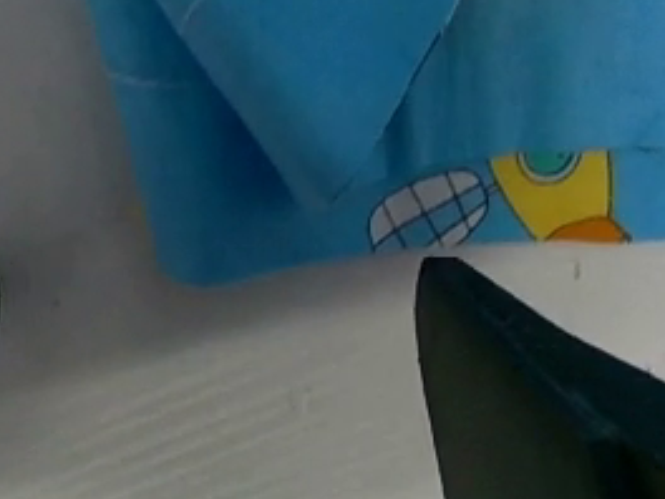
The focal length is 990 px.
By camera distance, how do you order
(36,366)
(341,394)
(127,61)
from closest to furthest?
(127,61) < (36,366) < (341,394)

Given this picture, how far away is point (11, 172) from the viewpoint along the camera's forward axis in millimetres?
138

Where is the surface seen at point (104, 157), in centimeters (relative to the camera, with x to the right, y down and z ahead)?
(-3.3, -1.3, 14.1)

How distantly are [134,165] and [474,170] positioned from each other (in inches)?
2.13

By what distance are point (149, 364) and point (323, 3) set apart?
6.5 cm

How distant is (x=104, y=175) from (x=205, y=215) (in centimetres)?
1.6

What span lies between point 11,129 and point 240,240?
0.124ft

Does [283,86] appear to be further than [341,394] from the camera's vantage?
No

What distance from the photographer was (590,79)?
155 millimetres

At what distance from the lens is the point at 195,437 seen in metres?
0.17

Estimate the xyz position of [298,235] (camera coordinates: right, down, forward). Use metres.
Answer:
(-0.005, -0.002, 0.154)

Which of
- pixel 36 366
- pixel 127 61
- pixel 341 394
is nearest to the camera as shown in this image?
pixel 127 61

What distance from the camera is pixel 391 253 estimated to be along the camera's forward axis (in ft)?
0.53

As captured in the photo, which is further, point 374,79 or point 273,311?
point 273,311

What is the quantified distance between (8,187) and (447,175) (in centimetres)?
6.8

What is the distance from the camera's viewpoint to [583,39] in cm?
15.2

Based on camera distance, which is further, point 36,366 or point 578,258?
point 578,258

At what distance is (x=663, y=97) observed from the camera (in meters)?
0.16

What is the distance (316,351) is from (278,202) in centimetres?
3.1

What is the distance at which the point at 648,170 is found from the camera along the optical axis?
169 mm

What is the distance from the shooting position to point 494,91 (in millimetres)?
152

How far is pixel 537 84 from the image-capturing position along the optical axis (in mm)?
153

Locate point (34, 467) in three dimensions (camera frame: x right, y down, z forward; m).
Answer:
(-0.049, 0.036, 0.161)
